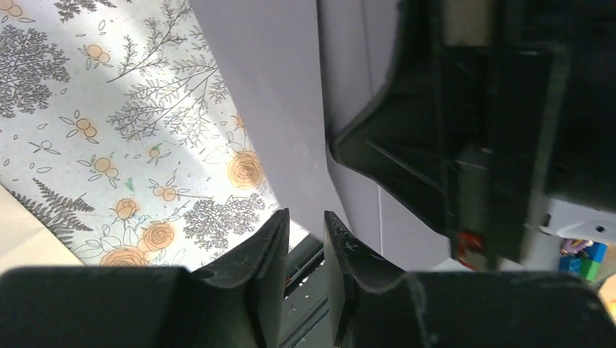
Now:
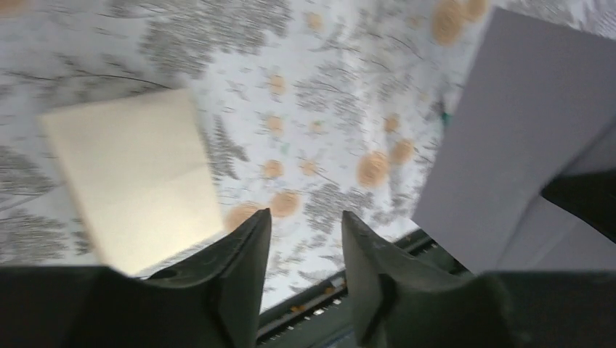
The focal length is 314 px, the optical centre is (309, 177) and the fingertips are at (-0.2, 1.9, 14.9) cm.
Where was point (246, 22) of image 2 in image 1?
[17, 81]
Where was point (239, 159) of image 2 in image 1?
[82, 211]
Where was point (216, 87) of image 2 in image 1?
[19, 153]
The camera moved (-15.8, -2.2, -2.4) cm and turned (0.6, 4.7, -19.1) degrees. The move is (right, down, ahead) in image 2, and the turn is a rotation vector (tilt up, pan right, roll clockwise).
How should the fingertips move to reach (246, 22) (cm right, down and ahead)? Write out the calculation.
Match in image 1: (17, 81)
Lens distortion: small
With the camera's turn undone = (17, 81) rotated by (-0.6, -4.7, 19.1) degrees = (20, -24)
Disparity in x = 20 - 246 = -226 px
Pixels from centre = 20 - 309 = -289 px
Depth = (focal length * move right - pixels from centre * move ahead) / disparity = (314 * (-15.8) - (-289) * (-2.4)) / (-226) = (-4961.2 - 693.6) / (-226) = -5654.8 / (-226) = 25.0 cm
Right of the camera ~ -5.1 cm
Down from the camera ~ -12.5 cm
From the fingertips = (right, down, depth) - fingertips = (-5.1, -12.5, 25.0) - (-0.2, 1.9, 14.9) = (-4.9, -14.4, 10.1) cm
Would the fingertips close on that exact spot? no
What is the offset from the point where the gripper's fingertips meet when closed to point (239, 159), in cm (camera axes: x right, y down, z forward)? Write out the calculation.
Match in image 1: (82, 211)
Lens distortion: small
With the camera's turn undone = (82, 211) rotated by (-0.6, -4.7, 19.1) degrees = (42, 131)
Disparity in x = 42 - 239 = -197 px
Pixels from centre = 42 - 309 = -267 px
Depth = (focal length * move right - pixels from centre * move ahead) / disparity = (314 * (-15.8) - (-267) * (-2.4)) / (-197) = (-4961.2 - 640.8) / (-197) = -5602 / (-197) = 28.4 cm
Right of the camera = (x - centre x) * depth / focal length = (239 - 309) * 28.4 / 314 = -6.3 cm
Down from the camera = (y - centre y) * depth / focal length = (159 - 177) * 28.4 / 314 = -1.6 cm
From the fingertips = (right, down, depth) - fingertips = (-6.3, -1.6, 28.4) - (-0.2, 1.9, 14.9) = (-6.1, -3.5, 13.5) cm
Would the fingertips close on that exact spot? no
